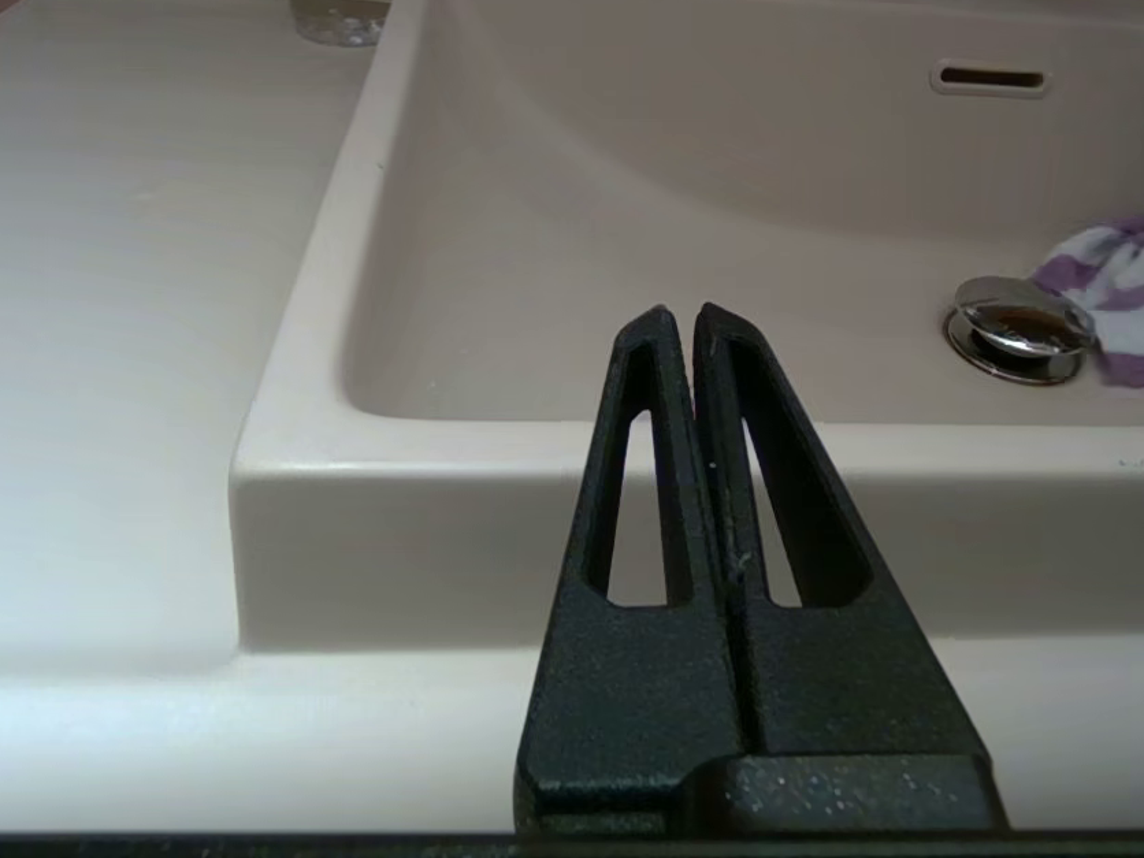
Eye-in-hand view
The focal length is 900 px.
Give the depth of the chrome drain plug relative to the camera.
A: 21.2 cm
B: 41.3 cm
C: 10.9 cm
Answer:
B
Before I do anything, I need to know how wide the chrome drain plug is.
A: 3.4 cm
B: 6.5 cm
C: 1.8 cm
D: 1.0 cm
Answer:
B
